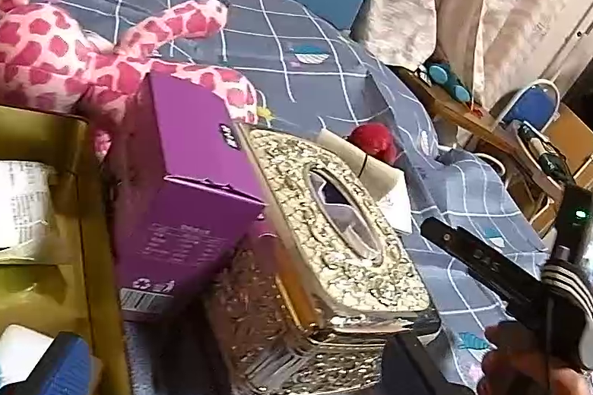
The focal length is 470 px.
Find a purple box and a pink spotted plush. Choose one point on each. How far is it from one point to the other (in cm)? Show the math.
Purple box: at (183, 194), depth: about 22.0 cm
Pink spotted plush: at (65, 58), depth: about 31.8 cm
Difference in the image plane: about 14.6 cm
Depth difference = 31.8 - 22.0 = 9.8 cm
Total distance = sqrt(difference in the image plane^2 + depth difference^2) = sqrt(14.6^2 + 9.8^2) = 17.6 cm
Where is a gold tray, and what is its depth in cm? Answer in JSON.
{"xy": [103, 285], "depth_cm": 24.6}
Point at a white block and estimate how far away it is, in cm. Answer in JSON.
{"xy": [20, 346], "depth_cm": 21.5}
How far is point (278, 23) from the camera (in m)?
0.870
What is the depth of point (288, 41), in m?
0.834
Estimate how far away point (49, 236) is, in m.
0.270
